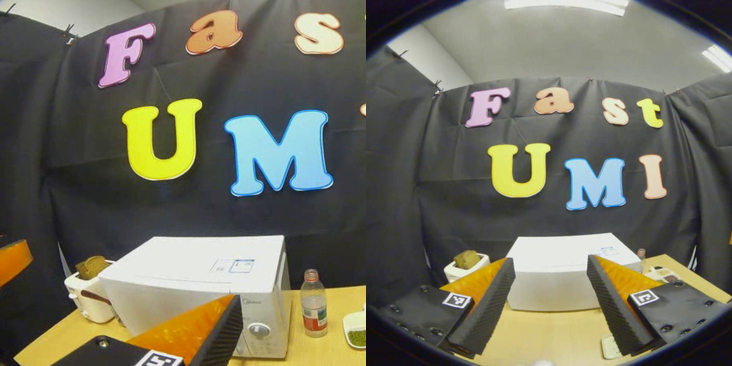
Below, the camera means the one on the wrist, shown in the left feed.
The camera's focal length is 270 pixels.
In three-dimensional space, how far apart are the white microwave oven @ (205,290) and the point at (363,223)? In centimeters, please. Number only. 57.9
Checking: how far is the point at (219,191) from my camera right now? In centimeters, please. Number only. 86.7
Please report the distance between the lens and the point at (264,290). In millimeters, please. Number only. 381
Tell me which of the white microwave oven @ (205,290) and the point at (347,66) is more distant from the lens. point at (347,66)
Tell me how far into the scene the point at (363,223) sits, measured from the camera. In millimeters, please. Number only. 653
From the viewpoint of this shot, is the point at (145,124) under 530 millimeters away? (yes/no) No.
